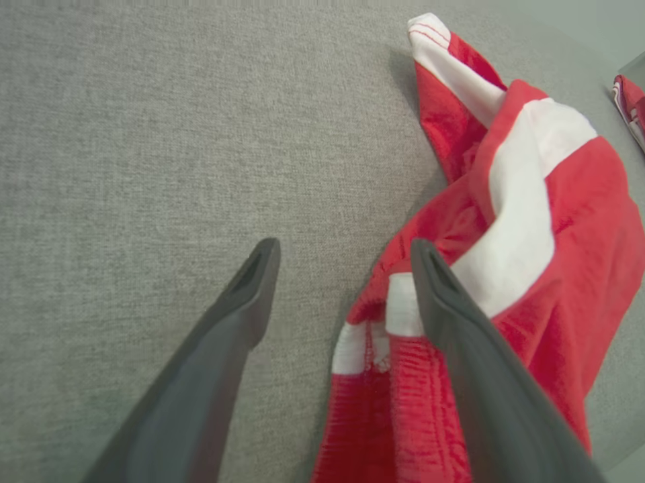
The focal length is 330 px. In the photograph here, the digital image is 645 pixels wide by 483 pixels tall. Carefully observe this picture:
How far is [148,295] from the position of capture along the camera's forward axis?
111mm

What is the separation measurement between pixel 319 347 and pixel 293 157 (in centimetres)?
8.2

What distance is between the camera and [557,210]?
0.147m

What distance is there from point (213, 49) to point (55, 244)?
107 millimetres

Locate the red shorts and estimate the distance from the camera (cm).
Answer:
(576, 268), 13.9 cm

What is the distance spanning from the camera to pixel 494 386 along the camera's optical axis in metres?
0.062

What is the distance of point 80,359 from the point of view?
0.100m

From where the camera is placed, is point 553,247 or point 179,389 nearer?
point 179,389

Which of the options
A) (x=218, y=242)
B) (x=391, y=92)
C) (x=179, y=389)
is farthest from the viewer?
(x=391, y=92)

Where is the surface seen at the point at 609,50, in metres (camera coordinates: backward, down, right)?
(-0.809, -0.517, 0.776)

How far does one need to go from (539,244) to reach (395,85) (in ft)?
0.403

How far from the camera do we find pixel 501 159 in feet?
0.456

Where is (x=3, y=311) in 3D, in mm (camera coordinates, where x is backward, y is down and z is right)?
(-95, 20, -93)

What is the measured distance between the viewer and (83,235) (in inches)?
4.26

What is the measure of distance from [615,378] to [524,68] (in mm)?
262

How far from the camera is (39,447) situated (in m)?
0.091

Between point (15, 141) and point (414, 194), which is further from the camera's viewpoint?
point (414, 194)

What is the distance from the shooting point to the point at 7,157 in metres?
0.106
